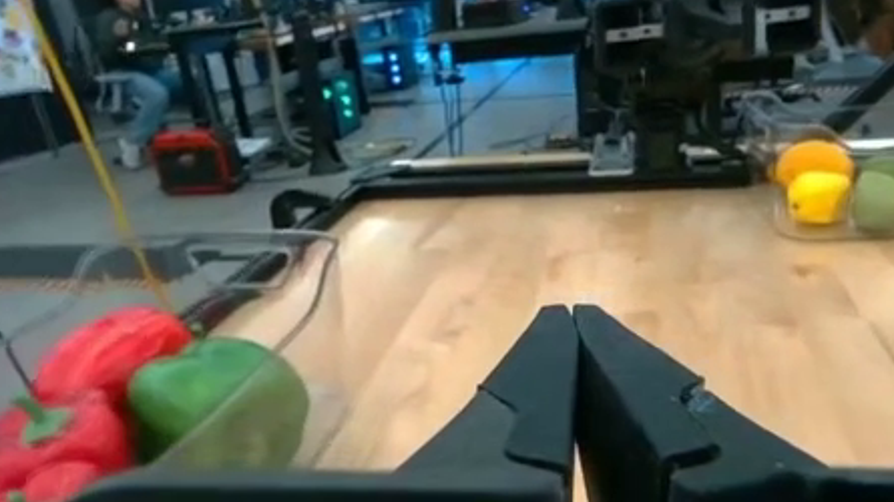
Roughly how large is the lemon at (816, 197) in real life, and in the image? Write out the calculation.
Real span ≈ 5.2 cm
Opposite edges: (786, 197), (846, 197)
Span in pixels = 846 - 786 = 60 px
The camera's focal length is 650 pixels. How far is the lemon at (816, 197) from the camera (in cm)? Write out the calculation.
Distance from the camera = focal length × real span / span in pixels = 650 × 5.2 / 60 = 56.3 cm
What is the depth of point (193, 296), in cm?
44.4
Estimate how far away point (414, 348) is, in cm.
47.2
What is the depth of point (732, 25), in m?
0.48
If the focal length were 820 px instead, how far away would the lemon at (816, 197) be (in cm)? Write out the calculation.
Distance from the camera = focal length × real span / span in pixels = 820 × 5.2 / 60 = 71.1 cm
